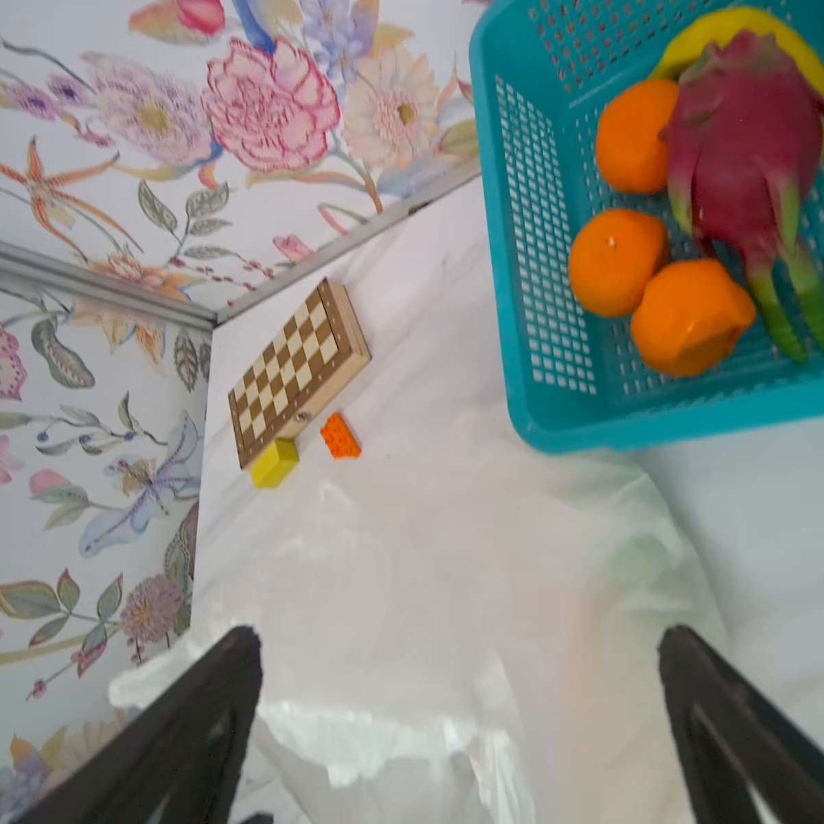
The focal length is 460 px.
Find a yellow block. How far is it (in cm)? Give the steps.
Location: (275, 464)
Endpoints: (255, 487), (294, 442)
Size in the image = √((294 - 255)² + (487 - 442)²) = 60 px
Actual size ≈ 7.2 cm
Distance from the camera = focal length · actual size / size in the image = 460 · 7.2 / 60 = 55.2 cm
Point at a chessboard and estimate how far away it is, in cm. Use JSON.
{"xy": [297, 371], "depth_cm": 57.9}
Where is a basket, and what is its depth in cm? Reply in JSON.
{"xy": [740, 421], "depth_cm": 22.6}
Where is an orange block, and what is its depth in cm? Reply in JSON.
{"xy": [340, 435], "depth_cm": 54.4}
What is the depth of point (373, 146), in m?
0.525
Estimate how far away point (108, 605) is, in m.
0.665
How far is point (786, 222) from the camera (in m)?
0.266
